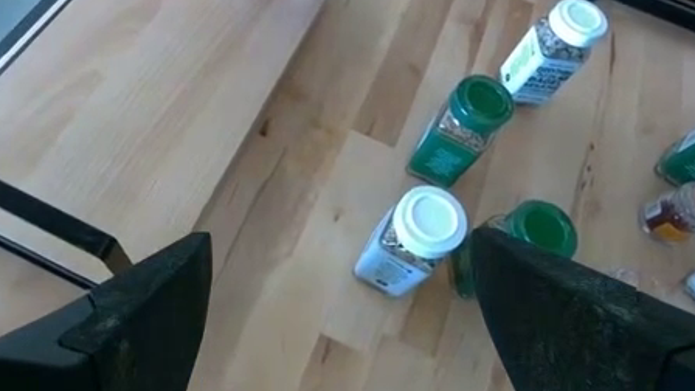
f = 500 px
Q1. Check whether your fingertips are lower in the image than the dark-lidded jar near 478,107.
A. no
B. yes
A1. B.

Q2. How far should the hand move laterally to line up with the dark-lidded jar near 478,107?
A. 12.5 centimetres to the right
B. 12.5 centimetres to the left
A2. A.

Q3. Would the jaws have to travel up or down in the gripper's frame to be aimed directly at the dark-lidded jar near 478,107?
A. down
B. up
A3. A.

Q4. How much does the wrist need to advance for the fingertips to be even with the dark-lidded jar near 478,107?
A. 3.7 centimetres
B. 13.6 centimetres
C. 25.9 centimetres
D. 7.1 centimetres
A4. C.

